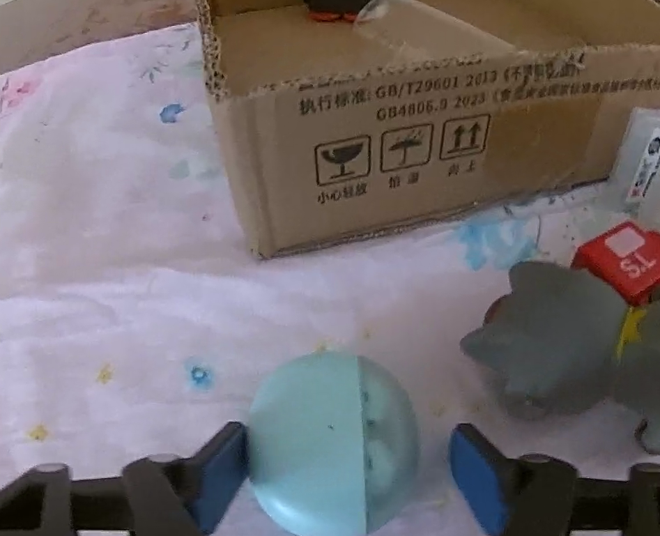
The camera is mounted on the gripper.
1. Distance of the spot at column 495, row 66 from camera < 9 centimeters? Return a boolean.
False
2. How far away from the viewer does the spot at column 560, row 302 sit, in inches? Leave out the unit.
6
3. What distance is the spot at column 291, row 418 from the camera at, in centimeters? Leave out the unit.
14
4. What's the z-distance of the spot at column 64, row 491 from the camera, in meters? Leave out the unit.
0.08
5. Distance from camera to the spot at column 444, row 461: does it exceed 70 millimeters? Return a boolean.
True
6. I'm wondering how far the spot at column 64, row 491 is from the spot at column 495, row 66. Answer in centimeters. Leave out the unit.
18
